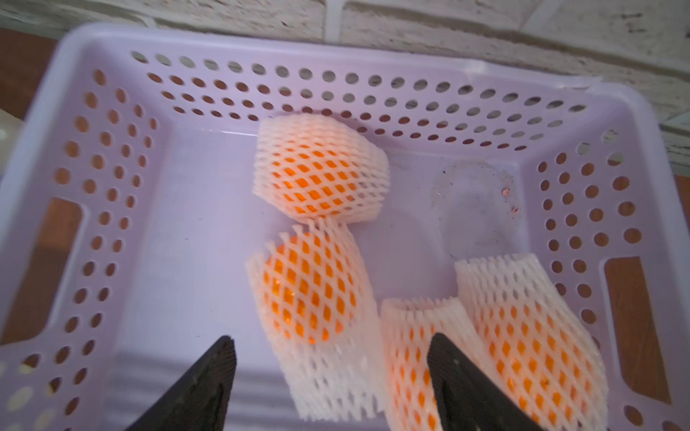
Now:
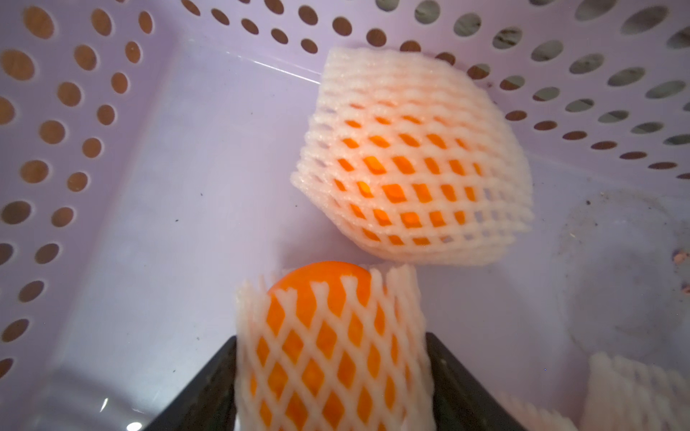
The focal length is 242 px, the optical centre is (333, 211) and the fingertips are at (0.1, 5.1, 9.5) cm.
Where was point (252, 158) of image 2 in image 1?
[228, 187]
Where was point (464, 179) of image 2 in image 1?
[336, 169]
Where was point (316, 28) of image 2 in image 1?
[254, 109]
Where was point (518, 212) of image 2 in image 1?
[378, 181]
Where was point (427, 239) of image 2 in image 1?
[327, 203]
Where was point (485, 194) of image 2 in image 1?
[351, 174]
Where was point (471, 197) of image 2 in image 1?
[343, 177]
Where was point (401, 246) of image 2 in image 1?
[316, 211]
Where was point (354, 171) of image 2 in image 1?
[281, 177]
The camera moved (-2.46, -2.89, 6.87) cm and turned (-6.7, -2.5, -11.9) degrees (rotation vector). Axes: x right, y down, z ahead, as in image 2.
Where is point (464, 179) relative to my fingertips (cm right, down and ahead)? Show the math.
Same point in image 1: (336, 169)
Lens distortion: small
Without the rotation = (336, 169) rotated by (6.7, 2.5, 11.9) degrees = (359, 142)
Shift in x = 359 − 464 = -105 px
Pixels from centre = 359 − 333 = 26 px
Depth = (focal length × move right − pixels from centre × move ahead) / shift = (242 × (-2.46) − 26 × 6.87) / (-105) = (-595.32 − 178.62) / (-105) = -773.94 / (-105) = 7.4 cm
Right of the camera = (x − centre x) × depth / focal length = (464 − 333) × 7.4 / 242 = 4.0 cm
Down from the camera = (y − centre y) × depth / focal length = (179 − 211) × 7.4 / 242 = -1.0 cm
From the fingertips = (right, down, depth) − fingertips = (4.0, -1.0, 7.4) − (0.1, 5.1, 9.5) = (3.9, -6.1, -2.1) cm
Between the fingers? no
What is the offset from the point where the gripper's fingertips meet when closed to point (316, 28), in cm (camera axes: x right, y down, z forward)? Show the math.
Same point in image 1: (254, 109)
Lens distortion: small
Without the rotation = (254, 109) rotated by (6.7, 2.5, 11.9) degrees = (288, 61)
Shift in y = 61 − 28 = 33 px
Pixels from centre = 61 − 211 = -150 px
Depth = (focal length × move down − pixels from centre × move ahead) / shift = (242 × (-2.89) − (-150) × 6.87) / 33 = (-699.38 − (-1030.5)) / 33 = 331.12 / 33 = 10.0 cm
Right of the camera ≈ -0.7 cm
Down from the camera ≈ -7.0 cm
From the fingertips = (right, down, depth) − fingertips = (-0.7, -7.0, 10.0) − (0.1, 5.1, 9.5) = (-0.8, -12.1, 0.5) cm
Between the fingers? no
